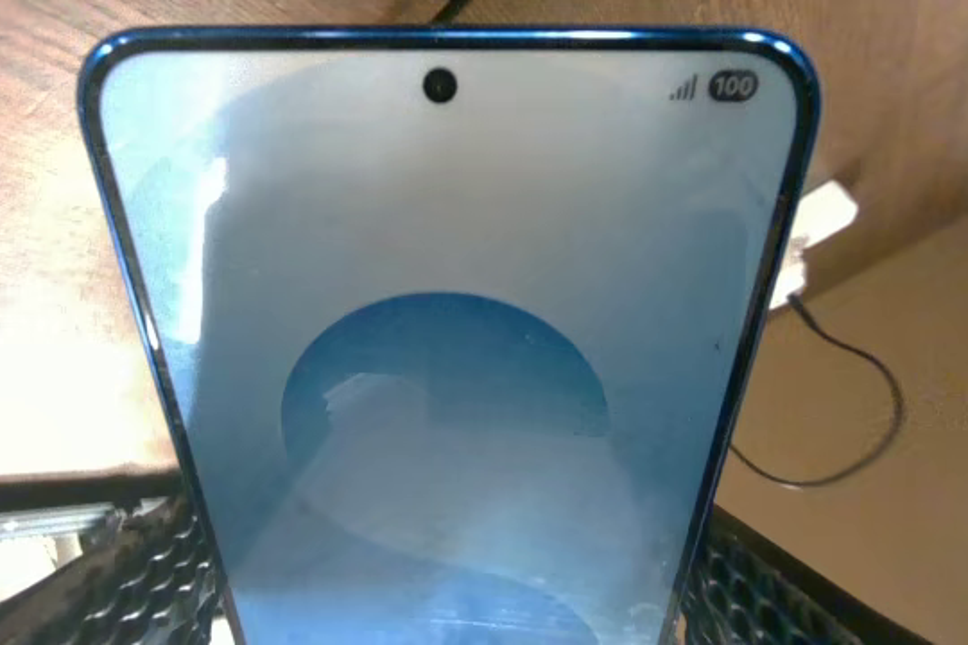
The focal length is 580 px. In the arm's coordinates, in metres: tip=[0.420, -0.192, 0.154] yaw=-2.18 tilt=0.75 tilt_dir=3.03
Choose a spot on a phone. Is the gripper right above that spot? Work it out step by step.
Phone: at (449, 221)
Where the gripper would land: (453, 529)
Offset right in the image ≈ 0.010 m
Offset up in the image ≈ 0.047 m
Image right, in the arm's axes = (cos(yaw), sin(yaw)) = (cos(-2.18), sin(-2.18)) = (-0.572, -0.820)
Image up, in the arm's axes = (-sin(yaw), cos(yaw)) = (0.820, -0.572)
Move = offset right × image right + offset up × image up = 0.010 × (-0.572, -0.820) + 0.047 × (0.820, -0.572) = (0.033, -0.035) m
New position = tip + move = (0.420, -0.192) + (0.033, -0.035) = (0.453, -0.227) m
Distance to move = √(0.033² + (-0.035)²) = 0.048 m
Lined up (within 0.02 m)? 0.048 ≥ 0.02, so no
